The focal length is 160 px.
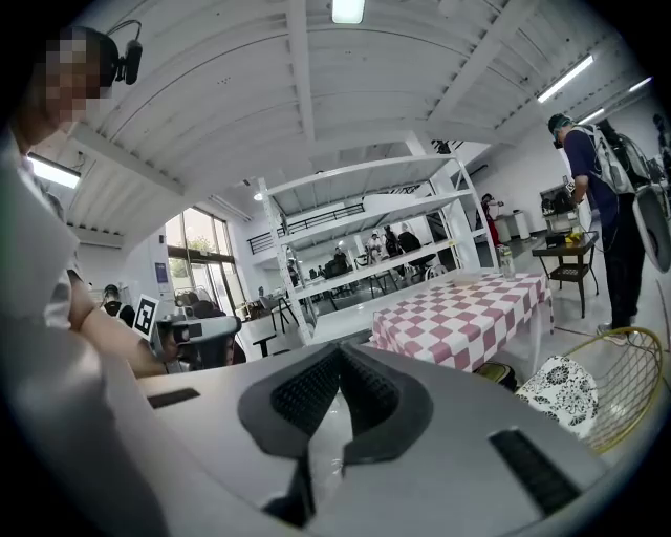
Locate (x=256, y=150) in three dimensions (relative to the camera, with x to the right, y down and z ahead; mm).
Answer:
(-1043, -1517, 1630)

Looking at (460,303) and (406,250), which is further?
(406,250)

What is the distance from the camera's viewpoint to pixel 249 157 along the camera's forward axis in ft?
5.458

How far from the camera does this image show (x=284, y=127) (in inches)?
59.48

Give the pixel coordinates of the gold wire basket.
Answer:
(618, 388)

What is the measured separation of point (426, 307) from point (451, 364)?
0.385m

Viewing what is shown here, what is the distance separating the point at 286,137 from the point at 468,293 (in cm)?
243.7

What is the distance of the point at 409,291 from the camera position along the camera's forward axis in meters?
1.653

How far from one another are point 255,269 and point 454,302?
7.496 metres

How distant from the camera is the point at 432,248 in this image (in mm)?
1193

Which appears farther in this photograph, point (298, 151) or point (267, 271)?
point (267, 271)

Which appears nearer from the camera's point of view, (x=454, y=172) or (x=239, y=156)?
(x=239, y=156)

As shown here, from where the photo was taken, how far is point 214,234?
5.430m

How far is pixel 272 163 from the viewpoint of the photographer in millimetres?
1797

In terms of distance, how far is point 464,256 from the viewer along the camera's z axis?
172.6 cm

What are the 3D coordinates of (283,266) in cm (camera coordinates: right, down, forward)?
(-39.7, -1.4, 112.9)

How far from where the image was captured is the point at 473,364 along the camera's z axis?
41.5 cm

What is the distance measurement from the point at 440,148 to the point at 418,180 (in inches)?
146.24
